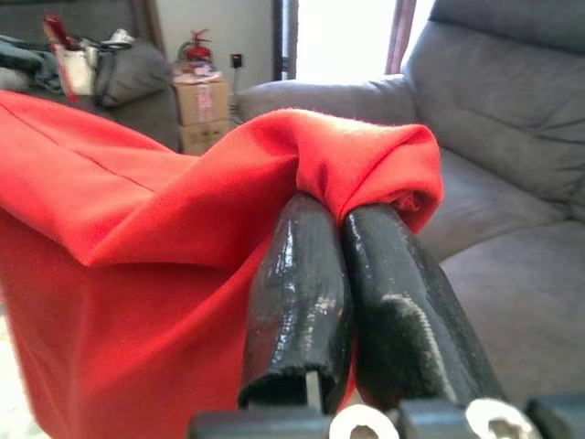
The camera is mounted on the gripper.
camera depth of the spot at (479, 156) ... 36.5 inches
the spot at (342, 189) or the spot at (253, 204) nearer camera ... The spot at (342, 189)
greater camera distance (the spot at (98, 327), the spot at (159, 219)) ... The spot at (98, 327)
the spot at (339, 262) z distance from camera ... 2.4 inches
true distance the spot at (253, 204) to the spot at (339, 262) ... 1.5 inches
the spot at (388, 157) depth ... 3.0 inches
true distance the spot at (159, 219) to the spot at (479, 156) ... 38.8 inches
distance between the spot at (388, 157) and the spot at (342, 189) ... 0.5 inches
